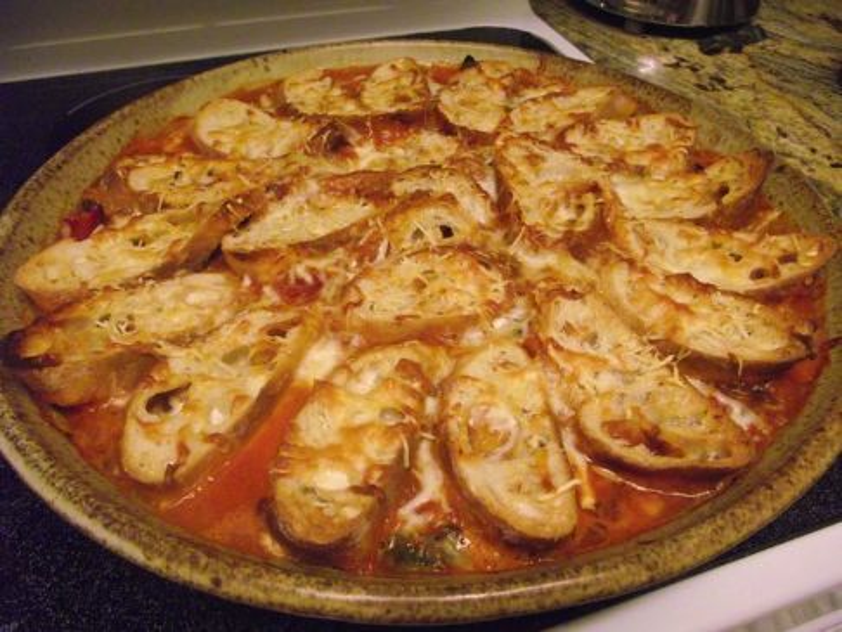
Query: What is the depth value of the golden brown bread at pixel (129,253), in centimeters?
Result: ~48 cm
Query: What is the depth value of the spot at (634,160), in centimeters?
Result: ~55 cm
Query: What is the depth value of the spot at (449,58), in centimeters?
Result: ~64 cm
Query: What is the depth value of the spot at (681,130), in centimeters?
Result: ~56 cm
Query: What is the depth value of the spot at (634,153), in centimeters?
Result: ~55 cm
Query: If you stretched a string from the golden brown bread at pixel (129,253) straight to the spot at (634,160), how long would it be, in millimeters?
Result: ~237 mm
